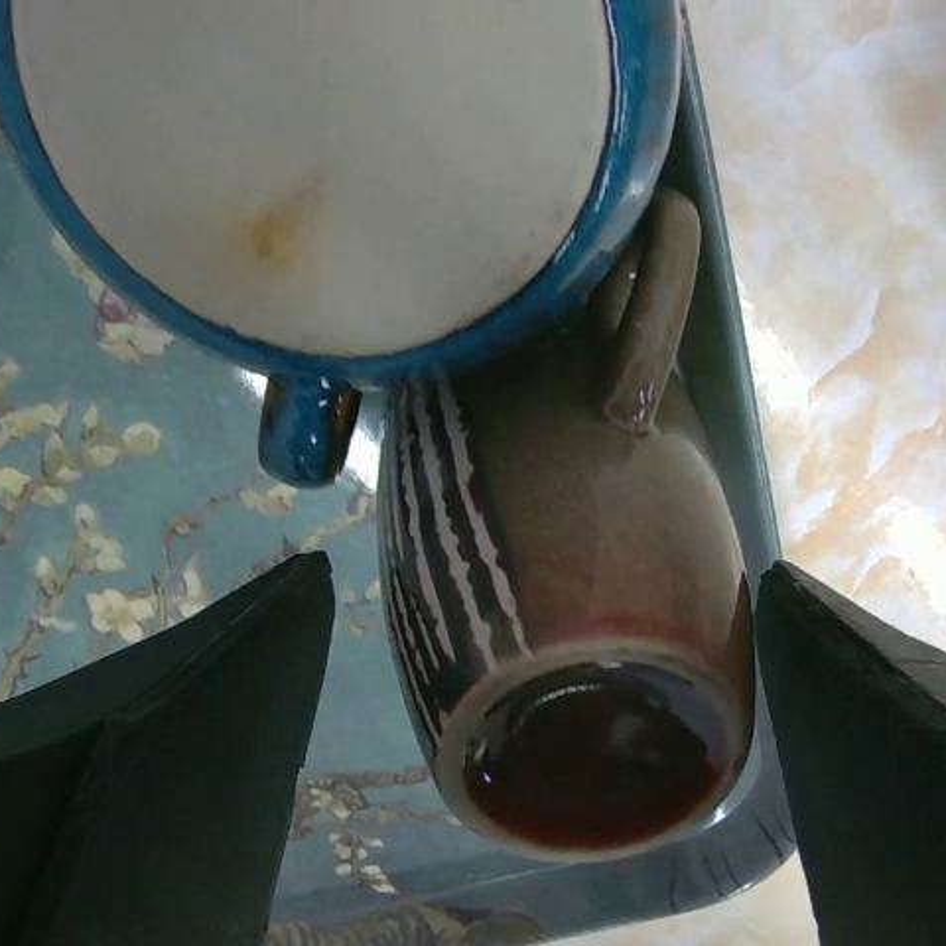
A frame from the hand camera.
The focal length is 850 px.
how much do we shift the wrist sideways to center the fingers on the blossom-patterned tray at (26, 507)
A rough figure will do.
Left 11cm.

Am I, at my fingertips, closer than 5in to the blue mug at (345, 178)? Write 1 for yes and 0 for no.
1

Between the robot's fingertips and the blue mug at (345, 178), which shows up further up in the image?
The blue mug at (345, 178).

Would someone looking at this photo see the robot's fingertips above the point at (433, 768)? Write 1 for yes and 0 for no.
1.

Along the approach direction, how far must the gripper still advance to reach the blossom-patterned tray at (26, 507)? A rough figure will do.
Around 3cm.

